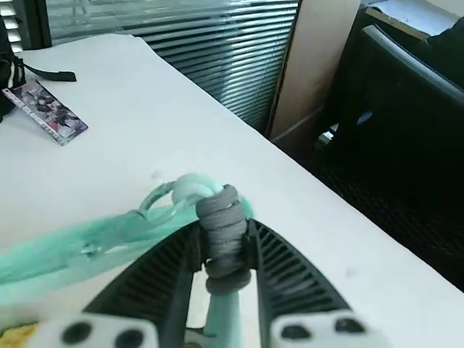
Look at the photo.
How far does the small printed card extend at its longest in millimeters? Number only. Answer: 108
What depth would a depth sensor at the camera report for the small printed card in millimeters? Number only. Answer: 463
